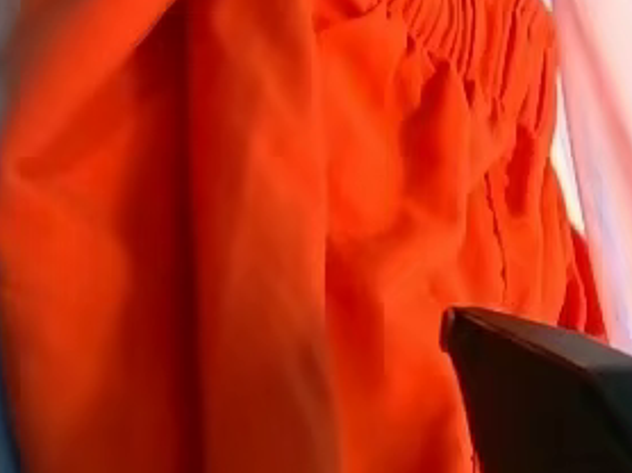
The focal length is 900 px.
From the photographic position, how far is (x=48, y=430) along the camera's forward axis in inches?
3.81

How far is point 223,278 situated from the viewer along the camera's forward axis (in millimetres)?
105

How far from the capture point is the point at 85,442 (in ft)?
0.323

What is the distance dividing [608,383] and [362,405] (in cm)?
5.6

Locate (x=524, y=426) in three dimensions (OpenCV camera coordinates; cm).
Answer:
(2.0, 1.9, 9.1)

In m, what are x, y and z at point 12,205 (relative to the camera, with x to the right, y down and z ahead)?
(-0.034, -0.004, 0.097)

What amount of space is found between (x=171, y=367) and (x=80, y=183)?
24 mm

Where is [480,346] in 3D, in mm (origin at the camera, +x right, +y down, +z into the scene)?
(18, 12, 102)

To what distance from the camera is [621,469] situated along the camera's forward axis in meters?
0.074

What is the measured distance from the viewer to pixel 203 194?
4.20 inches

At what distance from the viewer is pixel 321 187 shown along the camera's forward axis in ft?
0.377

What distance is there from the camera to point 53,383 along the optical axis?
0.097m

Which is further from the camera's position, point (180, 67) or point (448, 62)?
point (448, 62)

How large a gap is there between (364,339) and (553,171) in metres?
0.116

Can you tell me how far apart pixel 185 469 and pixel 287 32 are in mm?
56

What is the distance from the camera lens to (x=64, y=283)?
99 millimetres

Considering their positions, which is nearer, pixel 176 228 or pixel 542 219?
pixel 176 228

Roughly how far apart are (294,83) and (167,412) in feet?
0.144

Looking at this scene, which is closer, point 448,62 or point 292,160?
point 292,160

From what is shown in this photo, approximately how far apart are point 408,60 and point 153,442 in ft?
0.310

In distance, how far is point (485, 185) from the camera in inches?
7.85
